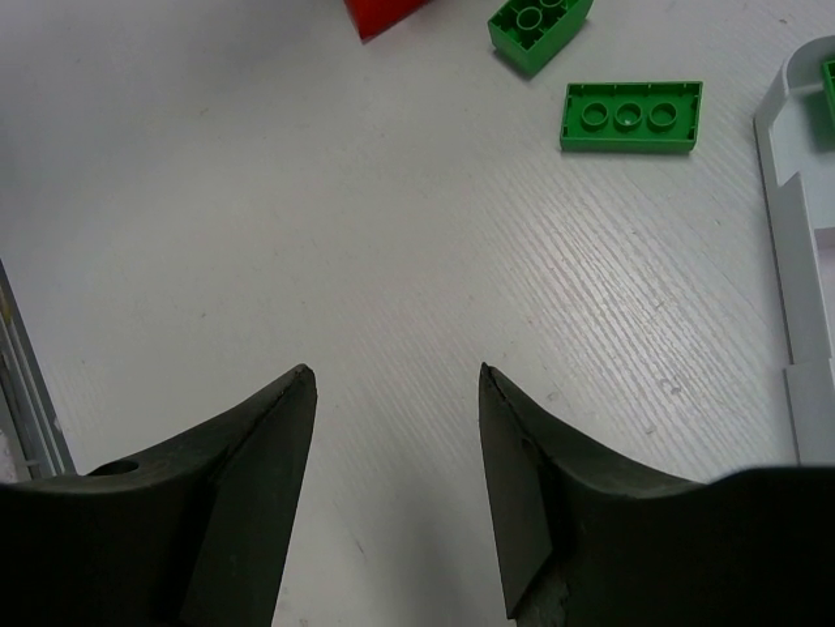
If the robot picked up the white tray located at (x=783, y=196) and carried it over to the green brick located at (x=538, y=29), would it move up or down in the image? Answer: Up
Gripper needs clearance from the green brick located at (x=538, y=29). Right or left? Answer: Left
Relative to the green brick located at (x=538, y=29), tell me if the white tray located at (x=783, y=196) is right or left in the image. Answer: Right
